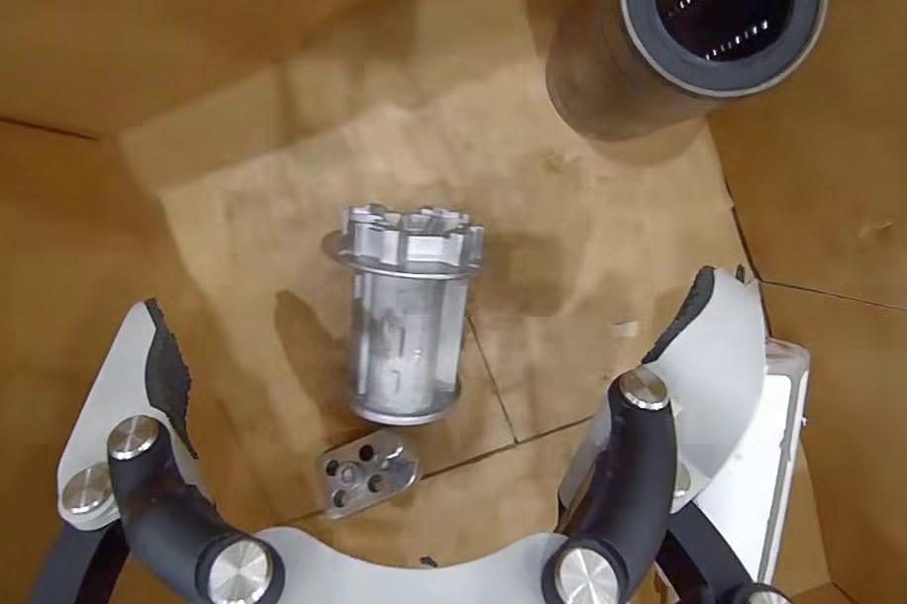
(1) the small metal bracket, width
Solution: About 2.4 centimetres.
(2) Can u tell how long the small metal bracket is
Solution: About 3.6 centimetres.
